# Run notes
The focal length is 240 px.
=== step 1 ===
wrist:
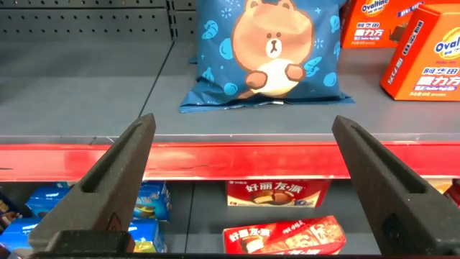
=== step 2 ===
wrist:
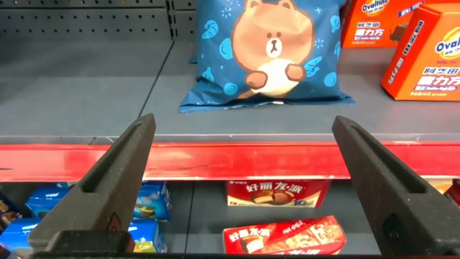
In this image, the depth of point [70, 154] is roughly 24 cm.
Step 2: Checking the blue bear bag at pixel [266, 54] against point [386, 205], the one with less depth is point [386, 205].
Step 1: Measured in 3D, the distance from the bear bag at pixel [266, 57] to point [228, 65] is 4 cm.
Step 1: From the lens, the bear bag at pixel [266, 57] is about 24 cm away.
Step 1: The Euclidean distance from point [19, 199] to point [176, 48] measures 52 cm.
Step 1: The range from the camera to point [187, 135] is 24 cm.
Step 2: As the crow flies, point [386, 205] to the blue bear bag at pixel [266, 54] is 19 cm.
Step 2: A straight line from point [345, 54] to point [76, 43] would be 49 cm long.
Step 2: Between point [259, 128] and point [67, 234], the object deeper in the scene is point [259, 128].
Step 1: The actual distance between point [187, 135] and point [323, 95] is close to 16 cm.
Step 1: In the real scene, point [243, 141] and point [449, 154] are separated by 21 cm, point to point.
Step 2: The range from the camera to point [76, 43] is 45 cm.
